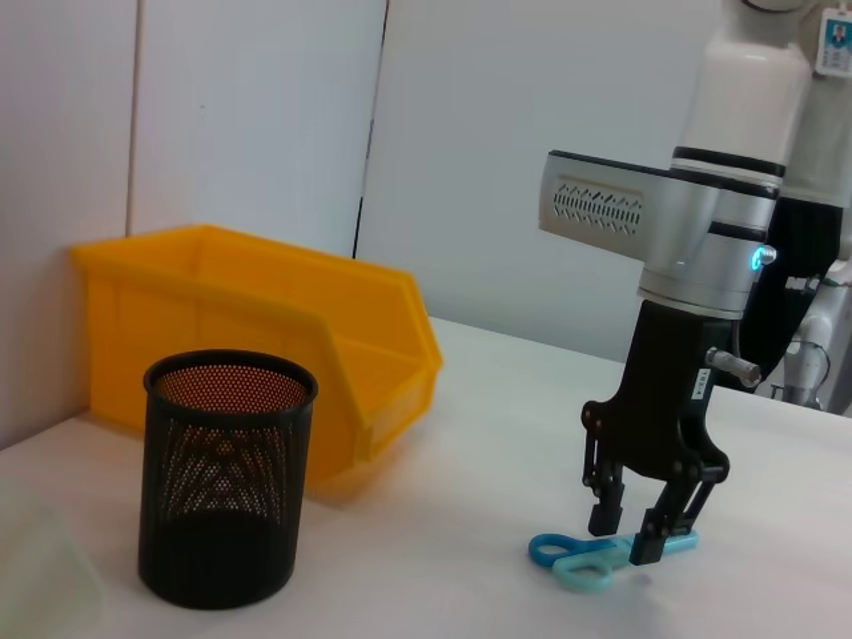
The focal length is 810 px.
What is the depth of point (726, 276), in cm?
39.2
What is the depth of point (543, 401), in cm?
71.8
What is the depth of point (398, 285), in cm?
58.3
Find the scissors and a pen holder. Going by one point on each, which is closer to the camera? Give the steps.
Scissors: pixel (586, 554), depth ≈ 47.1 cm
Pen holder: pixel (224, 471), depth ≈ 37.1 cm
Compare the depths: 37.1 < 47.1
Answer: pen holder
